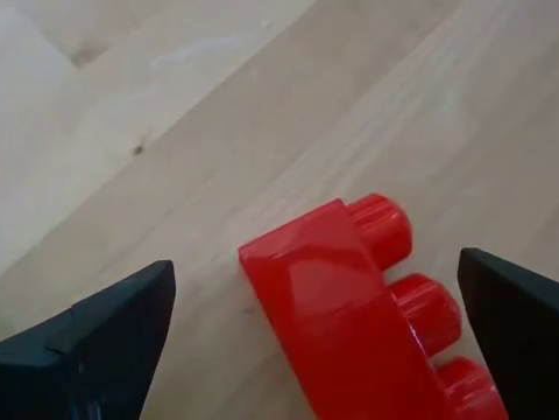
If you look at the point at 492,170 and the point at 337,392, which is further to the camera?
the point at 492,170

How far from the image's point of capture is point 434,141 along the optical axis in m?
0.157

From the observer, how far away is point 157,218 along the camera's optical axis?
0.454ft

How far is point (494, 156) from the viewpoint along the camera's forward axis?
15.9 centimetres

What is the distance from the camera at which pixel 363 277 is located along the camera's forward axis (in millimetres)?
111

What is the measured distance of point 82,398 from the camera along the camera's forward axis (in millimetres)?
62

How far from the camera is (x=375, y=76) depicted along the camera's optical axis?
16.1cm

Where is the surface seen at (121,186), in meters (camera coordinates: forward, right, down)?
(0.139, -0.060, -0.009)

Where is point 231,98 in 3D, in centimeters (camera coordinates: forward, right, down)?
(15.1, -2.0, -4.5)

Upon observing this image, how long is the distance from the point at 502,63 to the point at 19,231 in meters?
0.208

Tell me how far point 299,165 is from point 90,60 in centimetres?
9.5

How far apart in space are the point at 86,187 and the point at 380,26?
13.9cm

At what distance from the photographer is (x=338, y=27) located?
0.164 m

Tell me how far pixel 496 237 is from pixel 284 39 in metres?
0.117

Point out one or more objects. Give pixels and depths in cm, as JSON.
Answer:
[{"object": "red block", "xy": [339, 305], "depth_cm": 10.8}]

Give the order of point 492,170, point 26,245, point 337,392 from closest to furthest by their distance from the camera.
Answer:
point 337,392
point 26,245
point 492,170

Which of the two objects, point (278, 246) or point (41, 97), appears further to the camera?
point (41, 97)

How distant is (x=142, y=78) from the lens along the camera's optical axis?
5.87 inches
